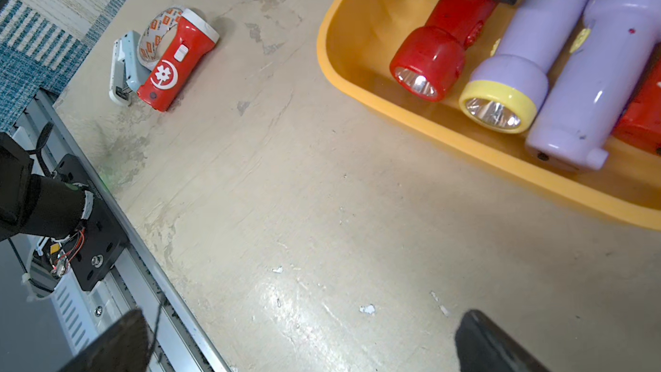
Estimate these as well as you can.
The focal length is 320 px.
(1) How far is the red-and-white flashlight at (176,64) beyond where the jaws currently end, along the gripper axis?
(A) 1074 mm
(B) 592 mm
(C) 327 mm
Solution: C
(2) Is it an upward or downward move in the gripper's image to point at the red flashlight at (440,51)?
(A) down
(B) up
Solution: B
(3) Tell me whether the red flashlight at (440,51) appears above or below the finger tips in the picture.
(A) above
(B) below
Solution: A
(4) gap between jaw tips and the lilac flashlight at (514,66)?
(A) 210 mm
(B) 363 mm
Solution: A
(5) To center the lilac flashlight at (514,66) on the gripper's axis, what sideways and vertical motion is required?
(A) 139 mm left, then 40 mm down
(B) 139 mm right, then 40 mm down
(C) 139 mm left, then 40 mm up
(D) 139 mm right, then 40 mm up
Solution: D
